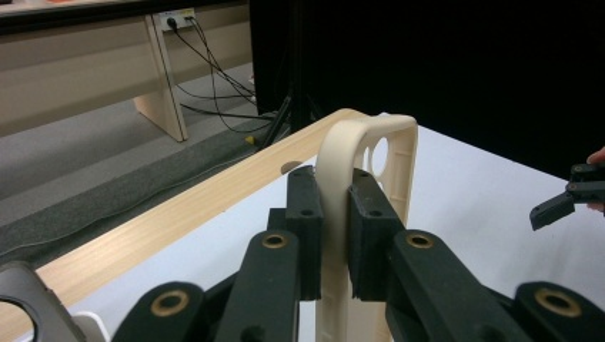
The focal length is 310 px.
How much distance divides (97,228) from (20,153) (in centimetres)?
89.8

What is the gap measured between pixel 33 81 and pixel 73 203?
0.531 metres

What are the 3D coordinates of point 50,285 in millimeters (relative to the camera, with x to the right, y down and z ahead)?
(-292, 133, 357)

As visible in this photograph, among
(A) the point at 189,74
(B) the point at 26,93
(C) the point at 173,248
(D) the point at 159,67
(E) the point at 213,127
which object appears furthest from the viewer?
(E) the point at 213,127

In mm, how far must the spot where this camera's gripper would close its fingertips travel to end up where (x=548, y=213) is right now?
281

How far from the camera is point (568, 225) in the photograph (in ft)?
1.305

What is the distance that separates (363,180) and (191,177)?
1542 millimetres

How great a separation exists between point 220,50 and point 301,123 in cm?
58.4

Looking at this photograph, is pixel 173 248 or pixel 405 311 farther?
pixel 173 248

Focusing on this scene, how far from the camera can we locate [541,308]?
54mm

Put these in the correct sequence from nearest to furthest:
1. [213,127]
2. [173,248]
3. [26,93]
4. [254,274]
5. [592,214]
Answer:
[254,274], [173,248], [592,214], [26,93], [213,127]

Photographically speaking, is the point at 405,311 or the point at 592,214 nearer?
the point at 405,311

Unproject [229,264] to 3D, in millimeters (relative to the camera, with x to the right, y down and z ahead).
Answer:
(-84, 107, 354)

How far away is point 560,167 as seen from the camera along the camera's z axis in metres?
0.922

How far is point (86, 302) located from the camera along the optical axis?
1.034 feet

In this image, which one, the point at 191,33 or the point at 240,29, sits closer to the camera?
the point at 191,33

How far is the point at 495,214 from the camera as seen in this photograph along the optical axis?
41.3cm

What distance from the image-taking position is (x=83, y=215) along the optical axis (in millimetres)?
1333

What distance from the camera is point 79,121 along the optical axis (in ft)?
6.488

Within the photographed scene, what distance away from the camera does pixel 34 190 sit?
146.6 cm

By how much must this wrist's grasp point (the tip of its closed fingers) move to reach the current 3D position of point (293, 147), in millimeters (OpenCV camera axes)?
(-26, -52, 465)

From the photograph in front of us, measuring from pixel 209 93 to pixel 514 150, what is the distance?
195.4 cm

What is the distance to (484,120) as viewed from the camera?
1017 millimetres

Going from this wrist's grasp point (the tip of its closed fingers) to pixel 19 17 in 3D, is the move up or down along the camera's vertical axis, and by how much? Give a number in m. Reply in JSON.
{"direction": "up", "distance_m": 0.397}

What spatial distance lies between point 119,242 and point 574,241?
0.576 meters

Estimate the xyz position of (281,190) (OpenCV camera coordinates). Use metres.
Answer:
(-0.030, 0.028, 0.455)

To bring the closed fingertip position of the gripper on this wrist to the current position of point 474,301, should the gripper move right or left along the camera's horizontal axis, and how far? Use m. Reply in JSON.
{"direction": "right", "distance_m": 0.020}
